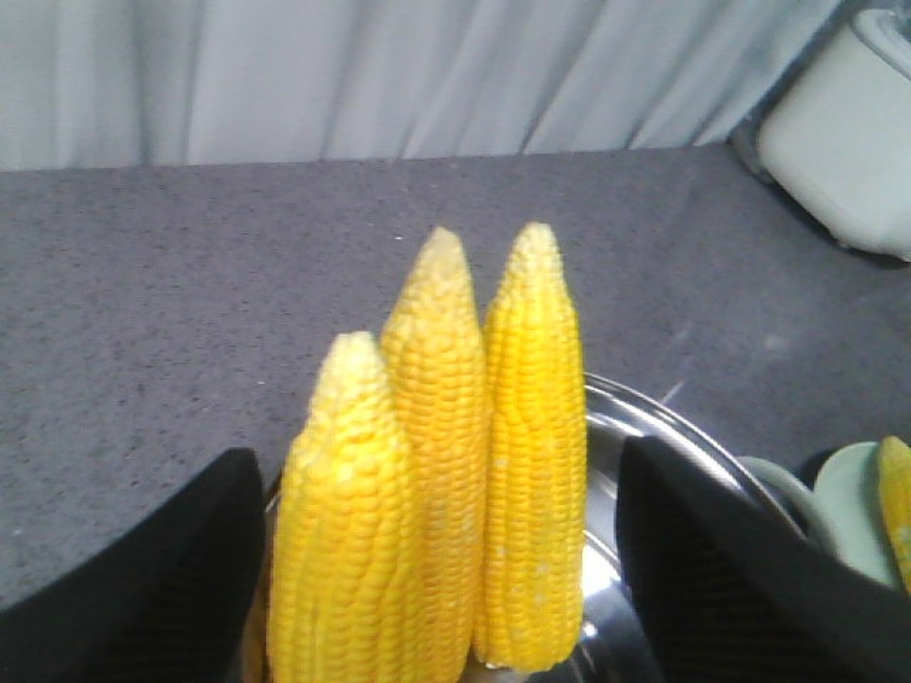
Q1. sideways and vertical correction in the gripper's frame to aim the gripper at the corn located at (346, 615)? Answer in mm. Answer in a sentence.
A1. In the end effector's frame, pointing the fingers straight at the corn located at (346, 615) calls for a shift of 26 millimeters left and 84 millimeters down.

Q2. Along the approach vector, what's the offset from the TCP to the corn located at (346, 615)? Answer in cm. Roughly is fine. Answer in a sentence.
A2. Along where the gripper points, the separation between its tips and the corn located at (346, 615) is 6 centimeters.

